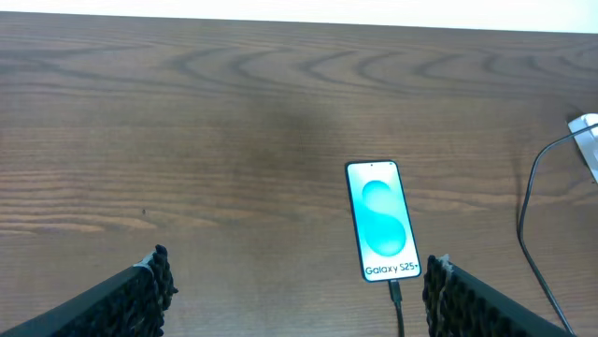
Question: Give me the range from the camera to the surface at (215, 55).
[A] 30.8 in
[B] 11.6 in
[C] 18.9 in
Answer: C

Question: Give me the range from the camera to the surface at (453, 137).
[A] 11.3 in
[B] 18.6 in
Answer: B

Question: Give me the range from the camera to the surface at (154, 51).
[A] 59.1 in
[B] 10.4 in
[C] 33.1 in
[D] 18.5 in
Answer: D

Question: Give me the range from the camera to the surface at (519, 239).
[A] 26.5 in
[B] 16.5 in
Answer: B

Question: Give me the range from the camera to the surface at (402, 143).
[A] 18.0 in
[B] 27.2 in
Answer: A

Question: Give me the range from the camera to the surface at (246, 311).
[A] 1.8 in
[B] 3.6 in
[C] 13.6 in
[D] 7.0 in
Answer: C

